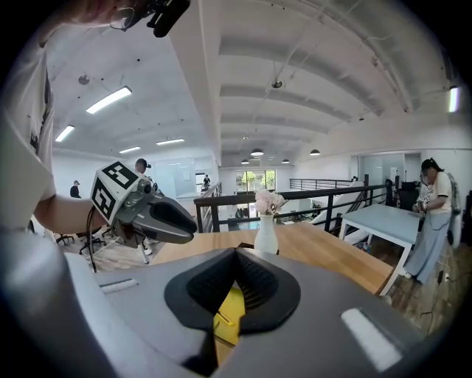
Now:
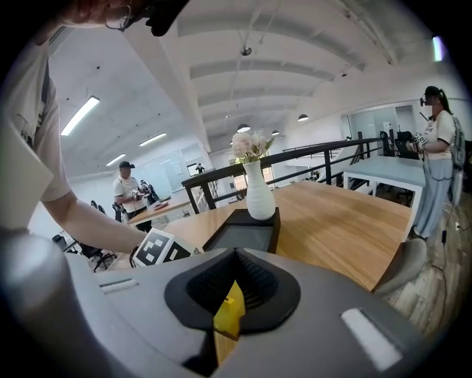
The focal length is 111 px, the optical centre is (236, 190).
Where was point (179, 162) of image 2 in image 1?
[189, 169]
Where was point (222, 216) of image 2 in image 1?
[226, 243]
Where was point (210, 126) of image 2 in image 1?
[226, 143]
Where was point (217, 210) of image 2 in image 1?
[222, 235]
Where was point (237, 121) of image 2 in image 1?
[253, 144]
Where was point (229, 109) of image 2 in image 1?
[248, 131]
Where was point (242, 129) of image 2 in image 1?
[255, 154]
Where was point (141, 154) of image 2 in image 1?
[155, 152]
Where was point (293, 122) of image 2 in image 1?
[304, 155]
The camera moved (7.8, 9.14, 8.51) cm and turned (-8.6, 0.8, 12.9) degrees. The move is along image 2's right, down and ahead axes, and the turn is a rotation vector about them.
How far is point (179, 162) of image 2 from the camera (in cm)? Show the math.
In image 1: (189, 169)
Lens distortion: small
With the camera's turn undone = (189, 169) rotated by (8.6, -0.8, -12.9) degrees = (180, 163)
Parallax in x = 180 − 179 = 1 px, too small to triangulate
Depth by eye ≈ 497.4 cm
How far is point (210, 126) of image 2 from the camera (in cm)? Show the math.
In image 1: (226, 143)
Lens distortion: too large to triangulate
Depth by eye ≈ 546.6 cm
